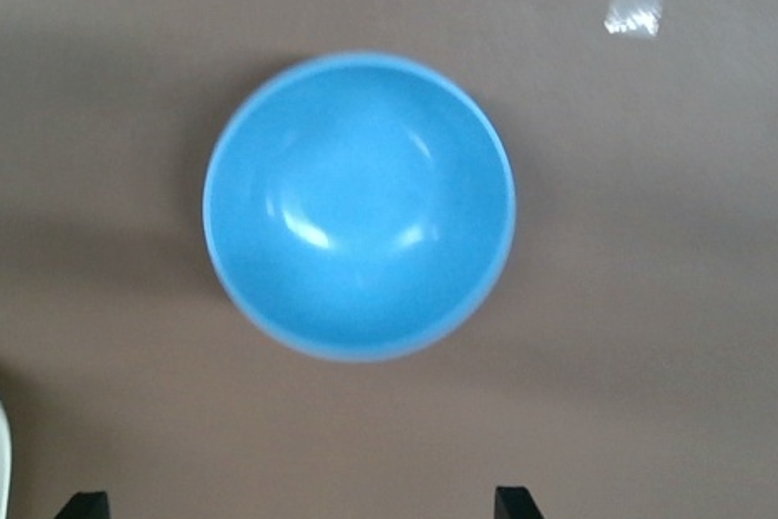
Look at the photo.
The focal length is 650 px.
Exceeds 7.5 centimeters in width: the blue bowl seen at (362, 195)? yes
